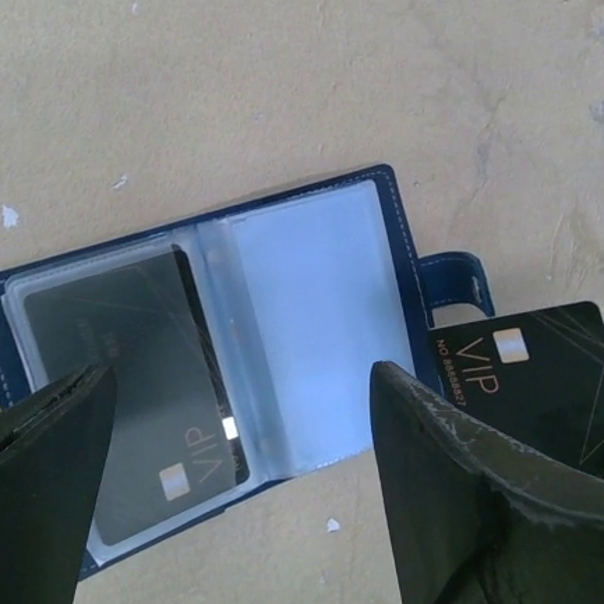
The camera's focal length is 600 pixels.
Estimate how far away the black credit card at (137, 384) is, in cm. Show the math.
Actual span ≈ 8.4 cm
Edges: (103, 273), (177, 512)
Span in the image = √((177 − 103)² + (512 − 273)²) = 250 px
Depth = focal length × actual span / span in the image = 600 × 8.4 / 250 = 20.2 cm
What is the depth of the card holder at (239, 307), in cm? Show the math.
Actual span ≈ 9.9 cm
Edges: (189, 219), (302, 473)
Span in the image = √((302 − 189)² + (473 − 219)²) = 278 px
Depth = focal length × actual span / span in the image = 600 × 9.9 / 278 = 21.4 cm
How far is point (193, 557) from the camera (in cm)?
21.4
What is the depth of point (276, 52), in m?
0.219
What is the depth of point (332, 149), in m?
0.229
